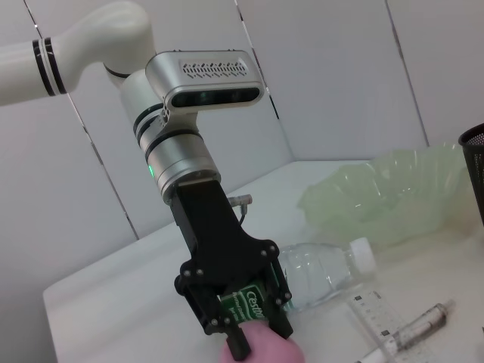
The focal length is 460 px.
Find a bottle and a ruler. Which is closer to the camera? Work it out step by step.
Bottle: at (318, 270), depth ≈ 43.8 cm
Ruler: at (380, 319), depth ≈ 38.3 cm
Compare the depths: 38.3 < 43.8
Closer: ruler
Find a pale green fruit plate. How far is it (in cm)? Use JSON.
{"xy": [392, 198], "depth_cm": 61.2}
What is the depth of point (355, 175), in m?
0.645
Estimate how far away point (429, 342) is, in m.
0.337
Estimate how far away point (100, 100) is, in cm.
93.6
